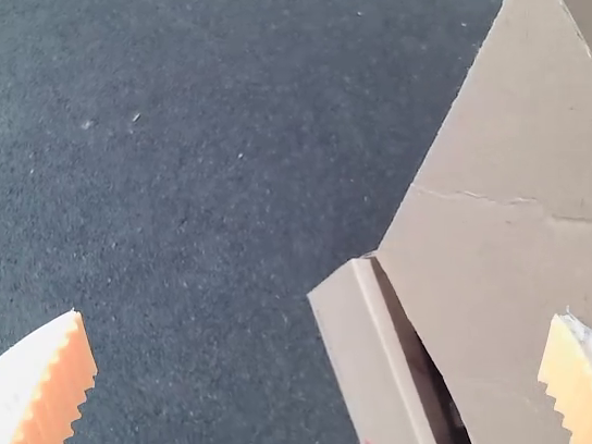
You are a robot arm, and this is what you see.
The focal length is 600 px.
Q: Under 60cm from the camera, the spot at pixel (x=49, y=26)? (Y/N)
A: Y.
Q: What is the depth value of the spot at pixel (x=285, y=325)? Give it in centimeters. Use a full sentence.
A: The picture puts the spot at pixel (x=285, y=325) at a depth of 26.8cm.
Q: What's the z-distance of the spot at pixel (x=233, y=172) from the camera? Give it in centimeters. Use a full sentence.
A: By my estimate, the spot at pixel (x=233, y=172) is 28.3cm from the camera.
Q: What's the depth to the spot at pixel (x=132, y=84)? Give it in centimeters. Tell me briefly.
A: The spot at pixel (x=132, y=84) is at a depth of 28.7cm.
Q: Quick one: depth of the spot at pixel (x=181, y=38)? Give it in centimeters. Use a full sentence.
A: From the viewpoint of this photo, the spot at pixel (x=181, y=38) is 29.8cm away.
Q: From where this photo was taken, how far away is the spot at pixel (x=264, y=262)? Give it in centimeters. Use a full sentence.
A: The camera is separated from the spot at pixel (x=264, y=262) by 27.4cm.
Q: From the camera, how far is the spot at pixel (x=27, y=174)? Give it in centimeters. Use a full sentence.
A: Relative to the camera, the spot at pixel (x=27, y=174) sits at a depth of 26.6cm.
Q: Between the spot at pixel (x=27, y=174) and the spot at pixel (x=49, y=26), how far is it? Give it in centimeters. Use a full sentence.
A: The Euclidean distance from the spot at pixel (x=49, y=26) to the spot at pixel (x=27, y=174) measures 8.8cm.
